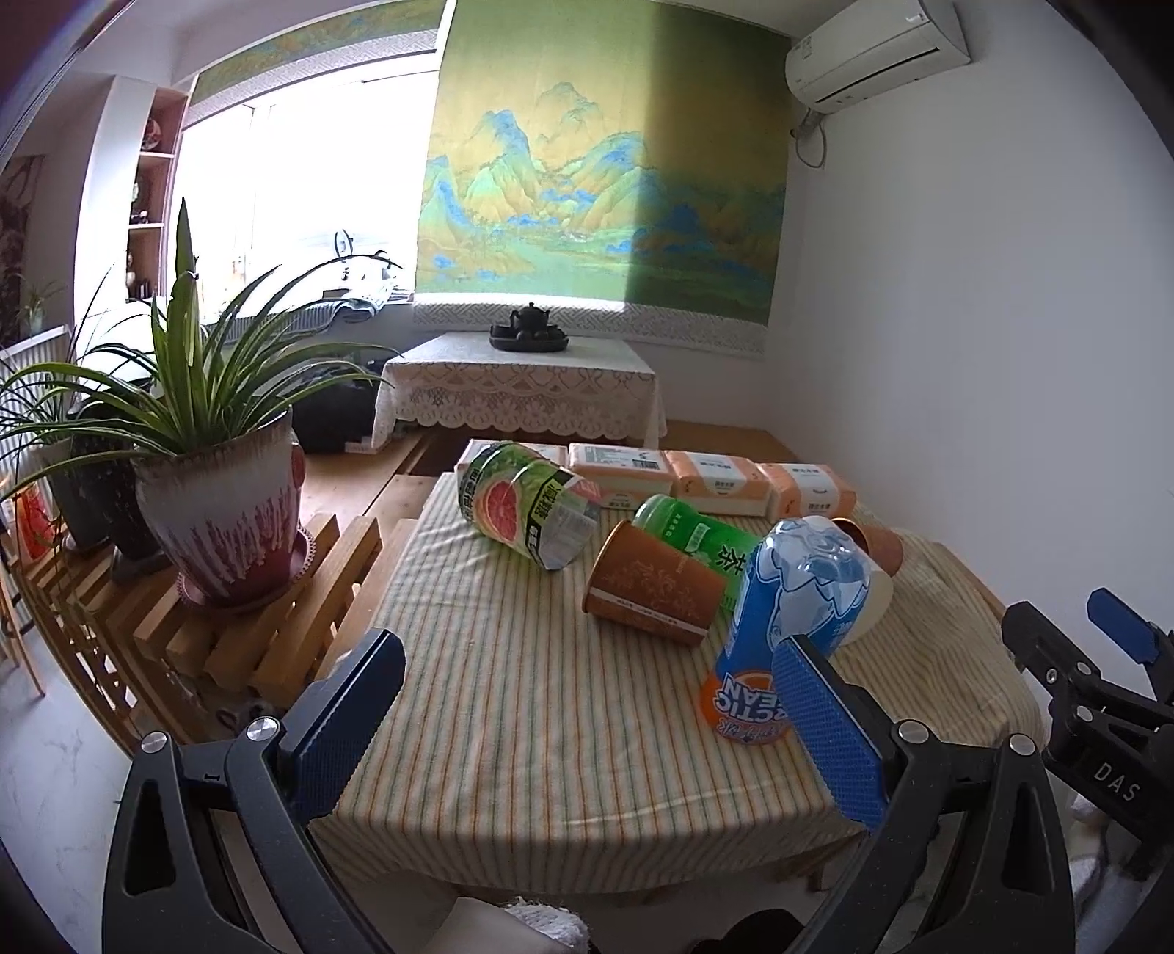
real length of the grapefruit-label bottle at (x=525, y=514)?
Answer:
About 11.9 centimetres.
how wide would u say the grapefruit-label bottle at (x=525, y=514) is
Answer:
About 7.8 centimetres.
between the potted plant at (x=221, y=529) and the white cup at (x=877, y=599) which is further from camera
Answer:
The white cup.
Which is the more faraway one, the blue-and-orange bottle at (x=786, y=624) or the green bottle at (x=698, y=544)?
Answer:
The green bottle.
